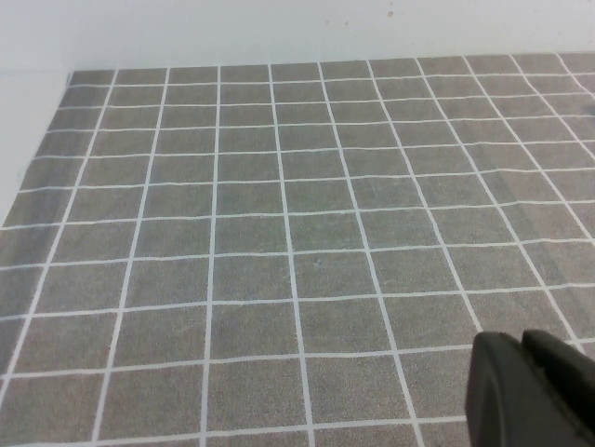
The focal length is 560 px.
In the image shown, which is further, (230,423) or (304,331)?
(304,331)

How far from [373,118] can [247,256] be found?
20.1cm

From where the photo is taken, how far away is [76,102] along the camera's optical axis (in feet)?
1.69

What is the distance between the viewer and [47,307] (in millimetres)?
325

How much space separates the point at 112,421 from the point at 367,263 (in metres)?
0.17

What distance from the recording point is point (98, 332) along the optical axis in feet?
1.02

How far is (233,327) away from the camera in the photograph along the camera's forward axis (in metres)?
0.31

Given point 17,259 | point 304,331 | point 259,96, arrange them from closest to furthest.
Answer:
point 304,331
point 17,259
point 259,96

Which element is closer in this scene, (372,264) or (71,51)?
(372,264)

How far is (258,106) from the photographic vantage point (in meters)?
0.51

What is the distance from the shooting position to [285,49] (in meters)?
0.57

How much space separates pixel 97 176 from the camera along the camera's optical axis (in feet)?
1.40

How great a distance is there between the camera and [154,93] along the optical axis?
528mm

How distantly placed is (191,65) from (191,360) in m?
0.37

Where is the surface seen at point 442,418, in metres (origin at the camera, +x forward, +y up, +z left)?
(0.269, -0.092, -0.069)

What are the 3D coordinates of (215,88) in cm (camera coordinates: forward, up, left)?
(53.6, 13.2, 8.0)

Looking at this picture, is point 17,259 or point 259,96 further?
point 259,96

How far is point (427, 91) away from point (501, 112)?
0.233ft

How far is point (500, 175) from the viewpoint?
0.42 m

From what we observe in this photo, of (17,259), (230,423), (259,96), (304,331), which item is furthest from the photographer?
(259,96)

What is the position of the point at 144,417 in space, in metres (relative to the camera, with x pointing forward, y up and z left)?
(0.271, -0.093, 0.074)

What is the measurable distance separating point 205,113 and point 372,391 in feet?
1.02

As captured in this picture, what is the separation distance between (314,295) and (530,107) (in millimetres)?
299
